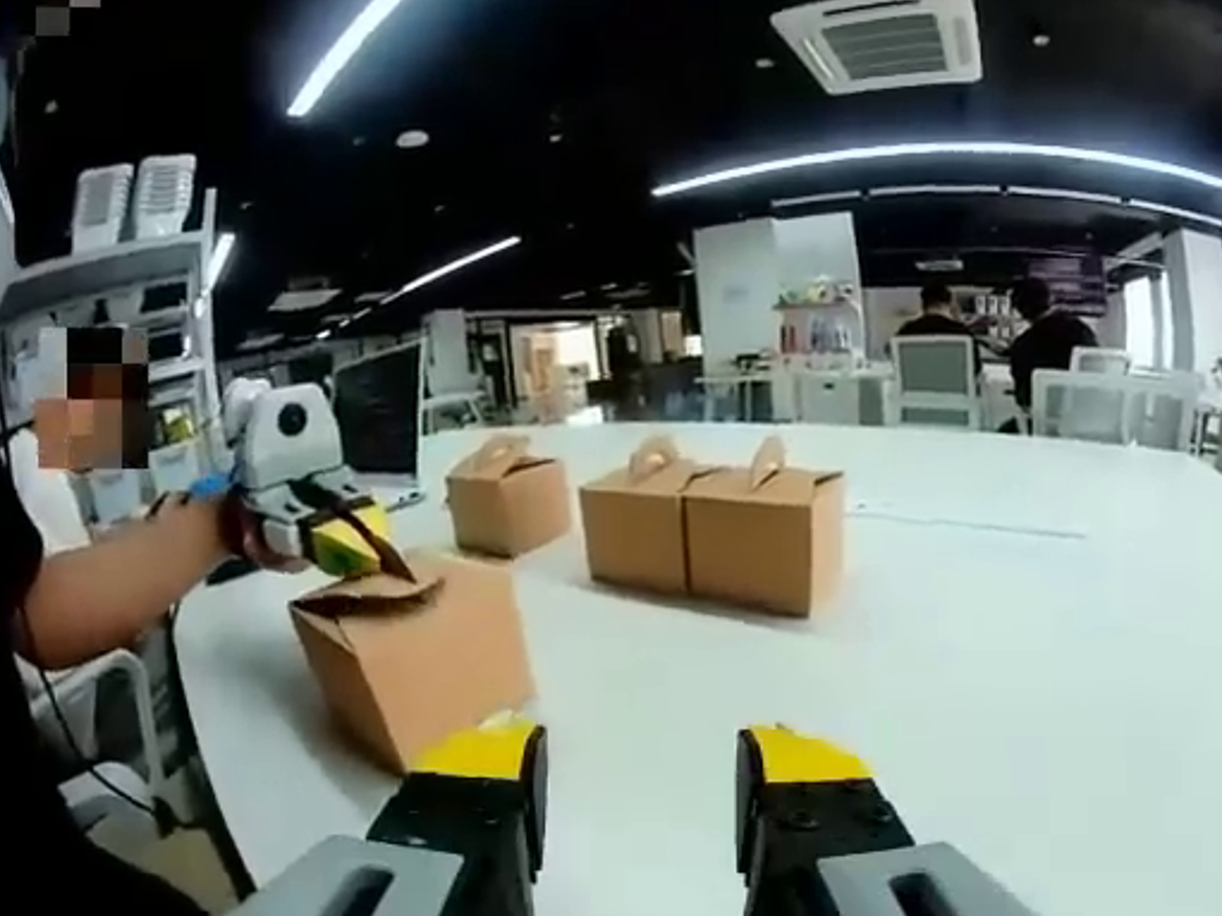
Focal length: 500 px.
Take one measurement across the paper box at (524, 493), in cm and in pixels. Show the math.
Actual size: about 12.6 cm
Edges: (451, 504), (564, 487)
Apparent size = sqrt((564 - 451)^2 + (504 - 487)^2) = 114 px
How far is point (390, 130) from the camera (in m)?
2.363
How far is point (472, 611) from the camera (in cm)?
23.5
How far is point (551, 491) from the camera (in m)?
0.537
